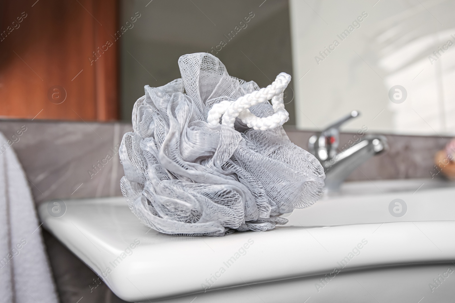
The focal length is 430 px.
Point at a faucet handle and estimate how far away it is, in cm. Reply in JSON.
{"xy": [328, 139], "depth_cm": 52.3}
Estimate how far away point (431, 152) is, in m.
0.678
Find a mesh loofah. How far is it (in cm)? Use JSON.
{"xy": [213, 154], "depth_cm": 24.5}
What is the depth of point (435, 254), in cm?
25.3
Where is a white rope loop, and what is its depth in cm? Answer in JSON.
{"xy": [250, 102], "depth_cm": 24.2}
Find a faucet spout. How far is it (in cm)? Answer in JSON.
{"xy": [345, 156], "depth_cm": 51.0}
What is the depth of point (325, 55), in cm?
60.9
